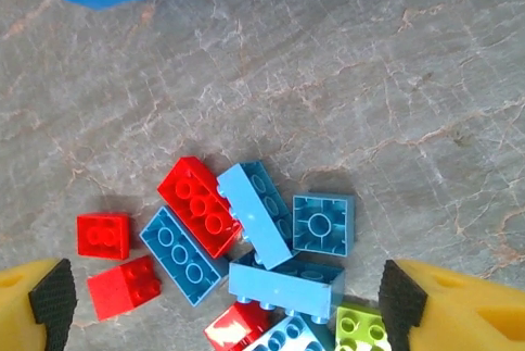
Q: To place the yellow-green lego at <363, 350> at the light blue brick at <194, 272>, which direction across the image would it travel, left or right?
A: Left
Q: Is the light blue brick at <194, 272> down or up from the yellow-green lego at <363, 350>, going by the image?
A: Up
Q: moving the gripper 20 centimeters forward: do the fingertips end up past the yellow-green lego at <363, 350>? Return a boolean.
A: True
